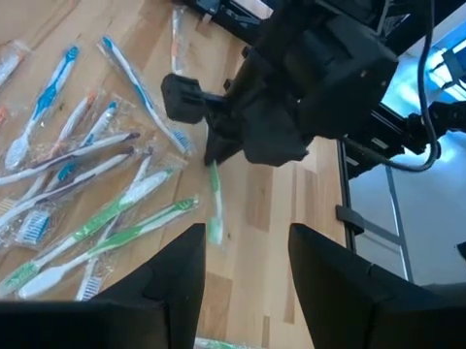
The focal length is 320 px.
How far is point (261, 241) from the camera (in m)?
0.391
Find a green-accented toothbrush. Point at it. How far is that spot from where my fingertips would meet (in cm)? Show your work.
Where the fingertips would meet: at (253, 232), depth ≈ 11.0 cm
Green-accented toothbrush: at (46, 280), depth ≈ 25.3 cm
Ahead = object depth - fingertip depth = 25.3 - 11.0 = 14.3 cm
Right of the fingertips ≈ -15.5 cm
Down from the fingertips ≈ 6.5 cm
Distance = √(ahead² + right² + down²) = √(14.3² + (-15.5)² + 6.5²) = 22.1 cm
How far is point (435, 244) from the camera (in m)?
2.248
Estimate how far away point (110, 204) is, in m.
0.310
